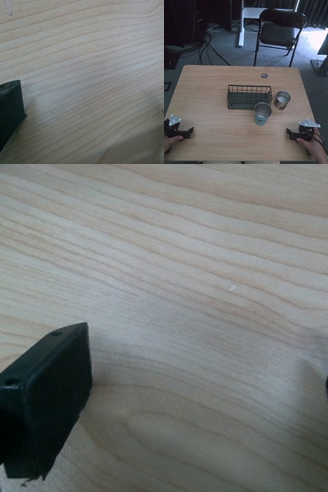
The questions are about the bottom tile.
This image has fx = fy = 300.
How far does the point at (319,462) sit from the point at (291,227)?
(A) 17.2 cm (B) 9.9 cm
(B)
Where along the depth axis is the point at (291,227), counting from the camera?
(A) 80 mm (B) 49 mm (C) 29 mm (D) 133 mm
(D)
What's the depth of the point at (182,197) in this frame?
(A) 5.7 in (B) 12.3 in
(A)
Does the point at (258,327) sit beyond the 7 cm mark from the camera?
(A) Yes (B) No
(A)
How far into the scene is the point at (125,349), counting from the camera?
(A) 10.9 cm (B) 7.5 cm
(A)
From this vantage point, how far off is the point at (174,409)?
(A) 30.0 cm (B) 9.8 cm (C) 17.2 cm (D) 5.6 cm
(B)
